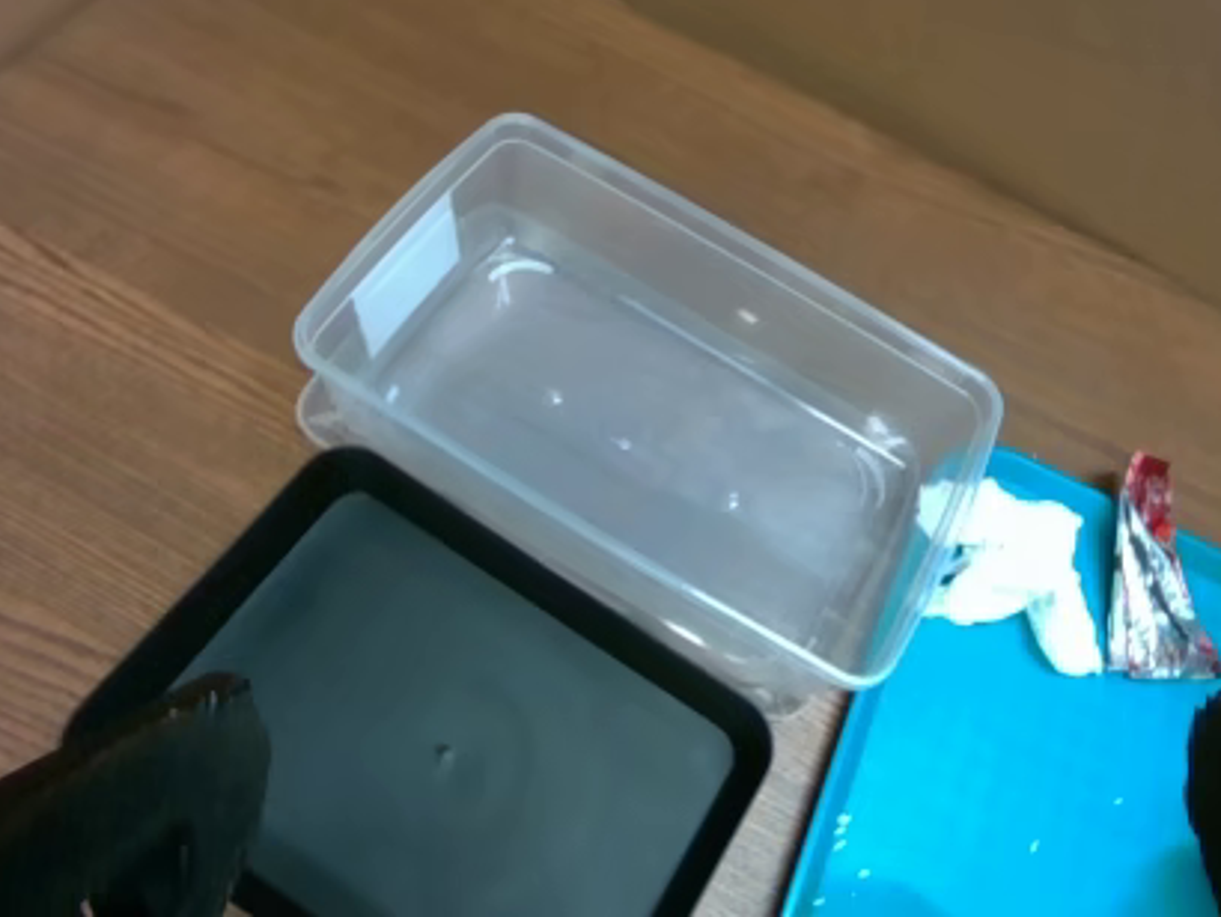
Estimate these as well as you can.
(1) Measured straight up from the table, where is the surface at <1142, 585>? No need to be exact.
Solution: ~1 inch
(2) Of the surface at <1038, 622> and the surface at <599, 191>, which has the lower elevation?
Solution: the surface at <1038, 622>
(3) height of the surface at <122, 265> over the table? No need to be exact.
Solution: ~0 inches
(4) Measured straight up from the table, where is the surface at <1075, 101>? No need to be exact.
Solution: ~4 inches
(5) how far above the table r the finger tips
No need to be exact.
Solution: ~16 inches
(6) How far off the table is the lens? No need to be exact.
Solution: ~20 inches
